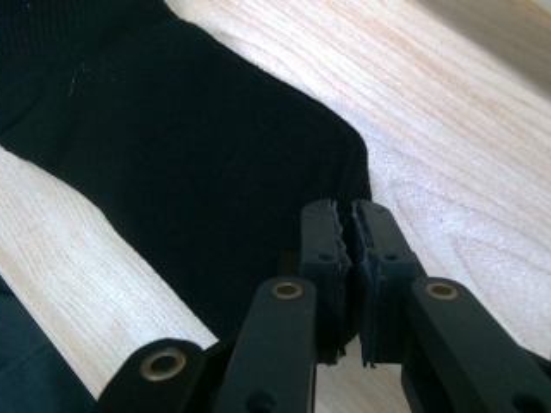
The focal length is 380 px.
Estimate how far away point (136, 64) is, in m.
0.148
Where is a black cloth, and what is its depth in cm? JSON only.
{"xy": [11, 374], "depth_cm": 19.9}
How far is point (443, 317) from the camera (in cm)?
6.0
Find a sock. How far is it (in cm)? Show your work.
Position in the image: (198, 150)
Opposite edges: (91, 199), (225, 48)
Apparent size = sqrt((225 - 91)^2 + (199 - 48)^2) = 202 px
Physical size: about 7.9 cm
Distance from the camera = focal length * physical size / apparent size = 380 * 7.9 / 202 = 14.9 cm
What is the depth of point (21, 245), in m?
0.155
